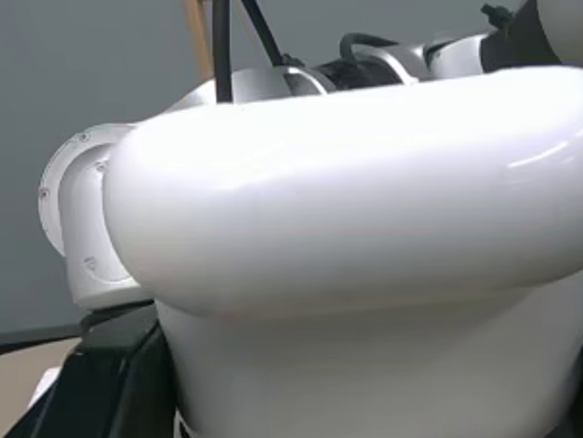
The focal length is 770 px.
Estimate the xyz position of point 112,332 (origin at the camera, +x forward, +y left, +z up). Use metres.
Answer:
(0.090, 0.021, -0.014)

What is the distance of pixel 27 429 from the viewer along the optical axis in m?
0.069

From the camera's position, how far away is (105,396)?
0.074 metres

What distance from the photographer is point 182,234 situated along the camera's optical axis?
0.233 ft

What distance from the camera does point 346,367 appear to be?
8.4 centimetres

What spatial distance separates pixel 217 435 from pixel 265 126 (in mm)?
39

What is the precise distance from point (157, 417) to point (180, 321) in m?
0.012

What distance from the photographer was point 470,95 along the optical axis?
0.242 feet

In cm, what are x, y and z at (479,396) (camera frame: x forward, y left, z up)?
(8.5, -2.1, -2.0)

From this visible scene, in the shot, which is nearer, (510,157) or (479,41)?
(510,157)

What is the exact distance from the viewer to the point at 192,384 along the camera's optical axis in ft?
0.293

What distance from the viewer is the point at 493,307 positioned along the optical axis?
0.263ft

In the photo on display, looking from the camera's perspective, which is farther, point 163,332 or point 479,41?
point 479,41

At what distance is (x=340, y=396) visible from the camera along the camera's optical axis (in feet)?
0.282

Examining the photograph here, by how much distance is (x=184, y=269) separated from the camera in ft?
0.236

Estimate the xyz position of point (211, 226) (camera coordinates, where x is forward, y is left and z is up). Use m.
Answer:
(0.070, 0.007, -0.001)

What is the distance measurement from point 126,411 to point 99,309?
0.215m

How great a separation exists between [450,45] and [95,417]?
341 millimetres
